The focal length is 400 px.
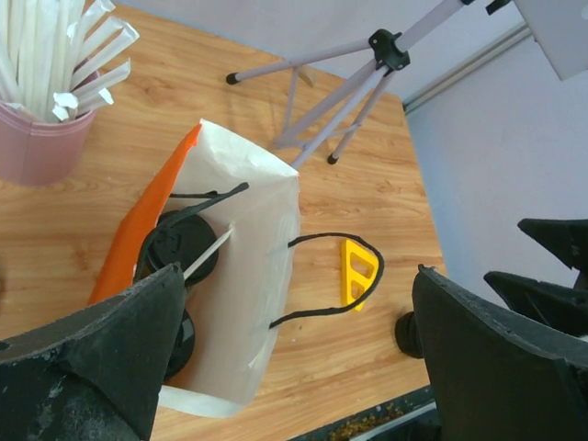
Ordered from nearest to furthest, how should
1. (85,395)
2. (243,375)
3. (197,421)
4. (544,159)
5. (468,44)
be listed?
(85,395) → (243,375) → (197,421) → (544,159) → (468,44)

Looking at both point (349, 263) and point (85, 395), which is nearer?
point (85, 395)

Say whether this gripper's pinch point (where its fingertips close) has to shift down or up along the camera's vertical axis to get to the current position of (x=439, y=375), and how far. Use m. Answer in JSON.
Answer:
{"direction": "down", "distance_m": 0.028}

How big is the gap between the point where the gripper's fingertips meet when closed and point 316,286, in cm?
56.0

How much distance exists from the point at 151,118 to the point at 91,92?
0.792 feet

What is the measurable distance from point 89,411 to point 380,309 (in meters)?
0.74

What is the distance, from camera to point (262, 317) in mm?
331

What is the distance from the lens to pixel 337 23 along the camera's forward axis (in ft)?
2.54

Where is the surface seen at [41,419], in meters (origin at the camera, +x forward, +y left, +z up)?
(0.066, 0.042, -0.033)

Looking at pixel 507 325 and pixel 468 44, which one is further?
pixel 468 44

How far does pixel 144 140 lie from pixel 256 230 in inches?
11.05

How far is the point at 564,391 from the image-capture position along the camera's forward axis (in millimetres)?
63

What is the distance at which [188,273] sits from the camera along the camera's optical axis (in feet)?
1.43

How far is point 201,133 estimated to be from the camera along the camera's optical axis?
35.0 cm

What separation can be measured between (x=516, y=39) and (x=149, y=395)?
40.87 inches

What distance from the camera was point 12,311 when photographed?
1.440 ft

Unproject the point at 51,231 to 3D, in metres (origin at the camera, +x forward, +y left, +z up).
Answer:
(0.486, 0.295, -0.014)

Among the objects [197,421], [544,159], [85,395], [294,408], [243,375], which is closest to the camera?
[85,395]

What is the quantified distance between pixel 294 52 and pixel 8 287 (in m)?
0.66

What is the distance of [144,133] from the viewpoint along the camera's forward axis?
0.60 meters

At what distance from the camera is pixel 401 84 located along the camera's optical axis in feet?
3.36

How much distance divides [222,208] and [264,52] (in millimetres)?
477

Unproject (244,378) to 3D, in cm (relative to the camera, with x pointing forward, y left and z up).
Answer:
(30.1, 3.7, -12.0)

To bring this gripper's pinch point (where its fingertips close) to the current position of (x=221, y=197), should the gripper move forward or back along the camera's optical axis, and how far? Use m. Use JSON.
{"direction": "forward", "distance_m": 0.259}

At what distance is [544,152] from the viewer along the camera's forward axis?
0.83m

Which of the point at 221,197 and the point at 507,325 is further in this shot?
the point at 221,197

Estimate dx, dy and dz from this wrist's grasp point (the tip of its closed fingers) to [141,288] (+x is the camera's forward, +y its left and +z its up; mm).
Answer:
(-37, 44, 0)
